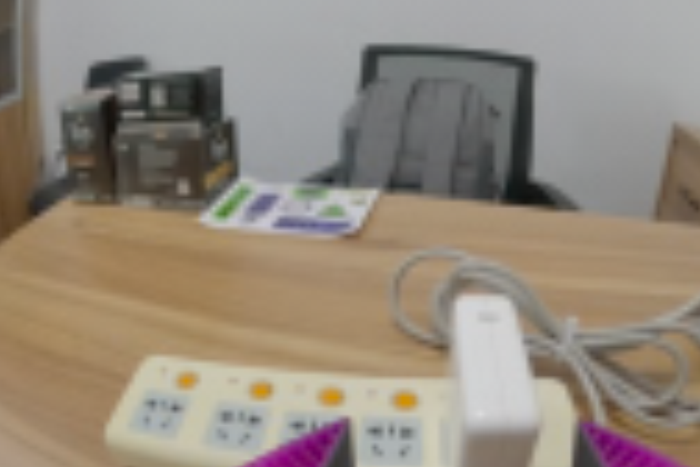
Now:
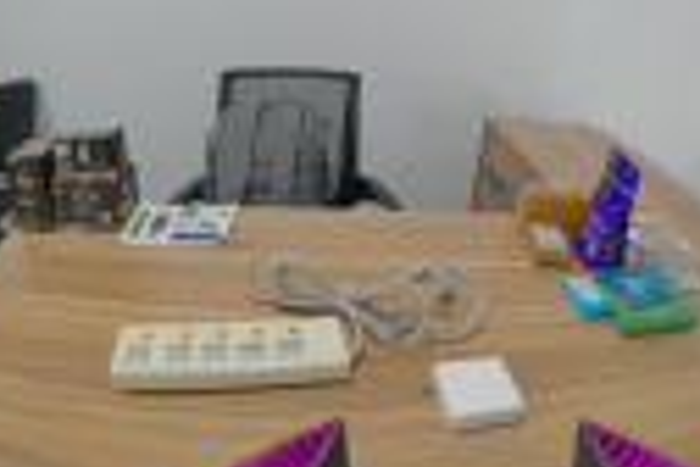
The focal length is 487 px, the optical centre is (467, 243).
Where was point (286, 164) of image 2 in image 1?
[443, 155]
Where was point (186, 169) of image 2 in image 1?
[317, 157]
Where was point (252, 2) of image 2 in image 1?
out of view
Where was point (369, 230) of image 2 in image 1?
[571, 238]
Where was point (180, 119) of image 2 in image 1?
[315, 109]
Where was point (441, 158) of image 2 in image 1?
[613, 172]
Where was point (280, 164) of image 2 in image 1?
[436, 154]
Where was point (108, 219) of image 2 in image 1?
[186, 191]
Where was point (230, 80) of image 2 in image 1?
[375, 56]
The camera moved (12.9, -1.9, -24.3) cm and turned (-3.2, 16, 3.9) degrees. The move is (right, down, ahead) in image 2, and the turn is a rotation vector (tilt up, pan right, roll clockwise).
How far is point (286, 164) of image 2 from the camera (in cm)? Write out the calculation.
Match in image 1: (443, 155)
Lens distortion: too large to triangulate
Depth ≈ 113.7 cm
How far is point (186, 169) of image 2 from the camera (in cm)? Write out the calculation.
Match in image 1: (317, 157)
Lens distortion: too large to triangulate
Depth ≈ 171.5 cm
